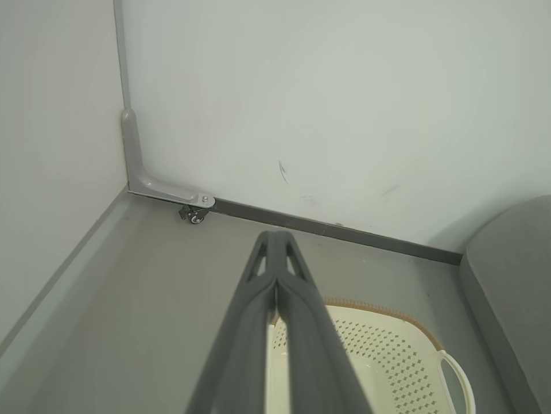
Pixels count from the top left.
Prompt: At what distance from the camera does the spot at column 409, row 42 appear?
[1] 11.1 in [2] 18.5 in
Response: 2

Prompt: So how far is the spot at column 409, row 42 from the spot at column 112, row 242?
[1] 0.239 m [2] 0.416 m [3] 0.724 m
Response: 3

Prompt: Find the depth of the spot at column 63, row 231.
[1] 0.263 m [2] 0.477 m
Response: 2

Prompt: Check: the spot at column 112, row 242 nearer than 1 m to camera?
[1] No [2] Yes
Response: 2

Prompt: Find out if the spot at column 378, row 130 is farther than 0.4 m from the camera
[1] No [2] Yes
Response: 2

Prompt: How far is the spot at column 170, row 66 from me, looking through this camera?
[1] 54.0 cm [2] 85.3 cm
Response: 1

